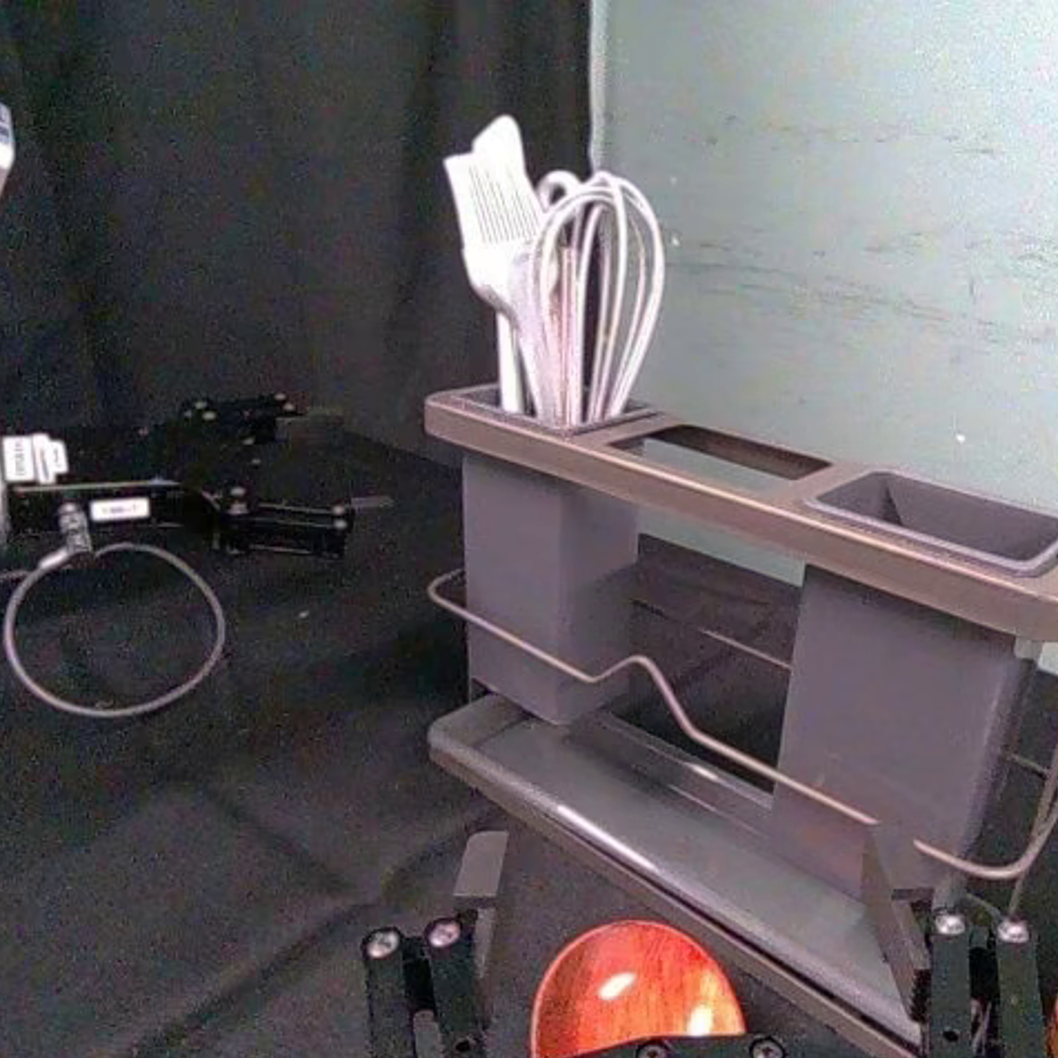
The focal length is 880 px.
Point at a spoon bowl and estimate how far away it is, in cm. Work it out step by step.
Position in the image: (630, 992)
Edge pixels: (533, 1001), (723, 970)
Apparent size = sqrt((723 - 533)**2 + (1001 - 970)**2) = 193 px
Physical size ~ 5.6 cm
Depth = focal length * physical size / apparent size = 880 * 5.6 / 193 = 25.5 cm
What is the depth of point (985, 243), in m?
0.712
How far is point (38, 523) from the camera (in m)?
0.348
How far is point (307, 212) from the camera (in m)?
0.795
